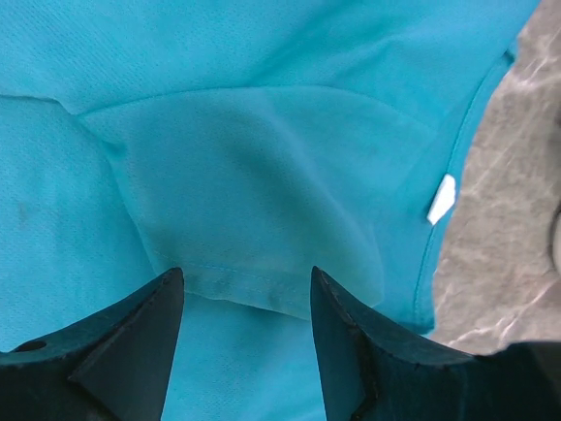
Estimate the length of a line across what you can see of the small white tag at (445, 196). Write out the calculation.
Physical size ≈ 2.9 cm
Opposite edges: (434, 224), (453, 177)
Apparent size = sqrt((453 - 434)^2 + (224 - 177)^2) = 51 px
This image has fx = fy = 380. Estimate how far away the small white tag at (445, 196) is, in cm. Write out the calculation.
Depth = focal length * physical size / apparent size = 380 * 2.9 / 51 = 21.6 cm
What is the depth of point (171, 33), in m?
0.136
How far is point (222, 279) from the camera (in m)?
0.174
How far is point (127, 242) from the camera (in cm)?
16.0
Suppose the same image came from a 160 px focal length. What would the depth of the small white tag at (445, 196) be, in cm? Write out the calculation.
Depth = focal length * physical size / apparent size = 160 * 2.9 / 51 = 9.1 cm
